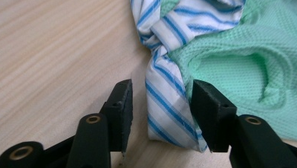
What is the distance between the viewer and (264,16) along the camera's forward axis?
0.134 meters

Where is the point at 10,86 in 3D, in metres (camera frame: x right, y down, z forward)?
(-0.097, 0.002, 0.113)

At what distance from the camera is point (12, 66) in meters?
0.118

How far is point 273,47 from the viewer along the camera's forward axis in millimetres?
104

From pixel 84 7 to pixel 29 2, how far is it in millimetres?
47

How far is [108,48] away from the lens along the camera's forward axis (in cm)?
13.1

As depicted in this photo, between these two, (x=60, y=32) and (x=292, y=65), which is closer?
(x=292, y=65)

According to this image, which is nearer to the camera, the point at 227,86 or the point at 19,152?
the point at 19,152

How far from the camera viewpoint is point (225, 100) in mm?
73

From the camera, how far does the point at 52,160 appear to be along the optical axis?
0.060 meters

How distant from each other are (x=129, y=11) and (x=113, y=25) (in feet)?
0.071

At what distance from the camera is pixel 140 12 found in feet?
0.379

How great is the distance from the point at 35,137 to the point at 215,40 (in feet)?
0.433

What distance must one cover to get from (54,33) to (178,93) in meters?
0.112

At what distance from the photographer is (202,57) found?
11.1 centimetres

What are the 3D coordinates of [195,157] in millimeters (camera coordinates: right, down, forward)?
(32, 49, 108)

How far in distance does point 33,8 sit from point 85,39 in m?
0.057

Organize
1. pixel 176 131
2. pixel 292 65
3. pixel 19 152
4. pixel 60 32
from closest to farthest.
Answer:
1. pixel 19 152
2. pixel 176 131
3. pixel 292 65
4. pixel 60 32

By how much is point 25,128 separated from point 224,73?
139 millimetres

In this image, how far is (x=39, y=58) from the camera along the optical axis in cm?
12.2

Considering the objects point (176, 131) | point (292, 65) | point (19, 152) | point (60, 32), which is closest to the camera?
point (19, 152)

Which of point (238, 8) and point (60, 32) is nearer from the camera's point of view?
point (238, 8)

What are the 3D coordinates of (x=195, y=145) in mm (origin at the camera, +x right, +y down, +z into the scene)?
(26, 33, 88)
